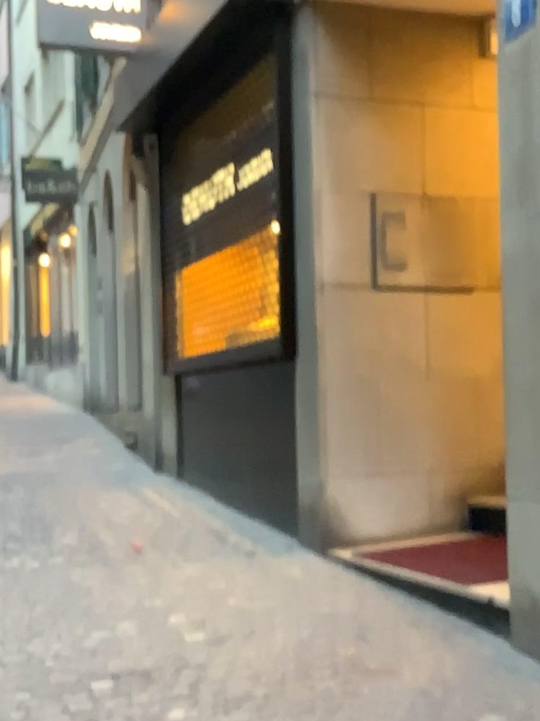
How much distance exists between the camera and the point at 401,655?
4.11 meters

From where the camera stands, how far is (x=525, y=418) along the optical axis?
412 centimetres

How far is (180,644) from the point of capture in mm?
4289

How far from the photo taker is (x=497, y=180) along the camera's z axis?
13.6 ft

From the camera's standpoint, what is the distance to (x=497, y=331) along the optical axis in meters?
4.26

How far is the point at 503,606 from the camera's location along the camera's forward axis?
4.35 meters

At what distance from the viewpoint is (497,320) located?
167 inches

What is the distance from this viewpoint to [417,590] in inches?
194

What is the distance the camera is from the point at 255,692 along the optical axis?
148 inches
